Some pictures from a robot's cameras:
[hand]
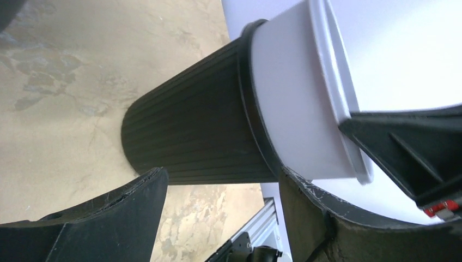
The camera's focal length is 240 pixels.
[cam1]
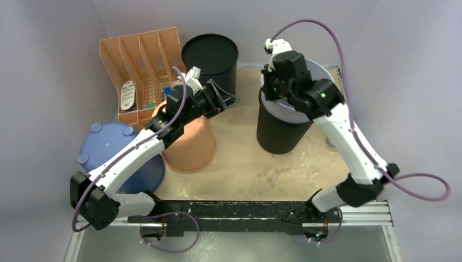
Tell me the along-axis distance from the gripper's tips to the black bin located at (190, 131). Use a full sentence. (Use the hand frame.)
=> The forward offset of the black bin located at (190, 131) from the gripper's fingertips along the approach axis is 11.8 cm.
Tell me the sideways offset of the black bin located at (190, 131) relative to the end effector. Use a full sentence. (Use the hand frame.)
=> Laterally, the black bin located at (190, 131) lies away from the gripper tips by 4.7 cm left.
